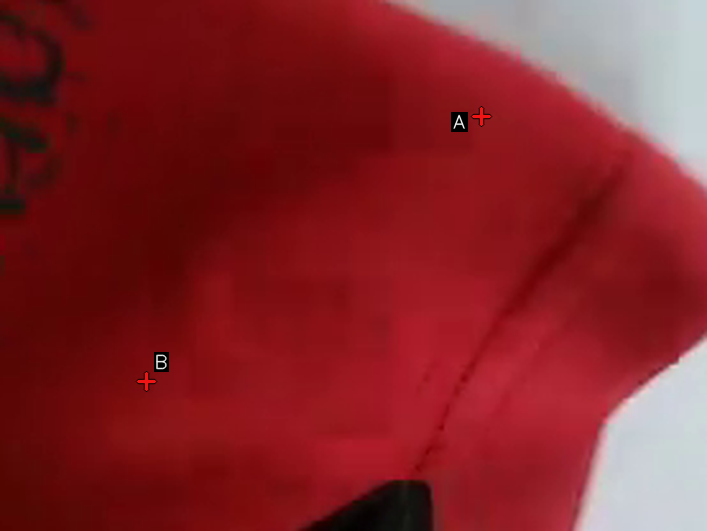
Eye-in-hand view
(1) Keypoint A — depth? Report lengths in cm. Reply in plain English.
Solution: About 13.9 cm from the camera.
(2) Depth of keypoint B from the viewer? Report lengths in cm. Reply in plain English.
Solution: That's 14.7 cm.
